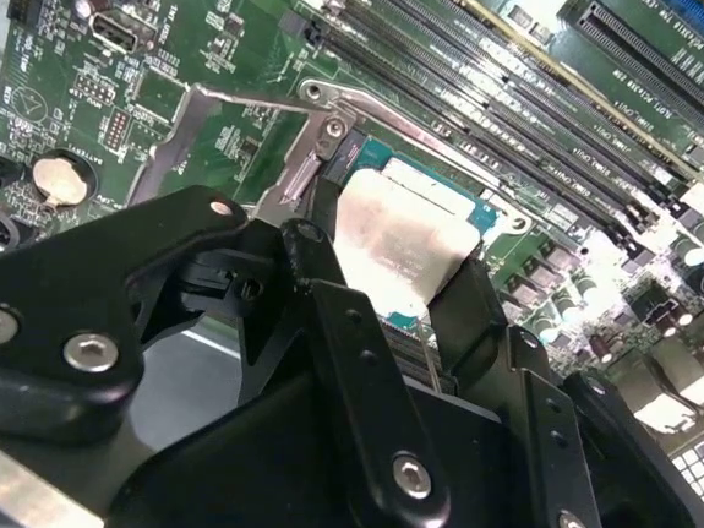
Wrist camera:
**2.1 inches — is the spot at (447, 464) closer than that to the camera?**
No

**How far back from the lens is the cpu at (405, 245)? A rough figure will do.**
15 centimeters

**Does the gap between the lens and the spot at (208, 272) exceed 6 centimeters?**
Yes

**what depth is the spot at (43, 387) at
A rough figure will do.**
6 centimeters

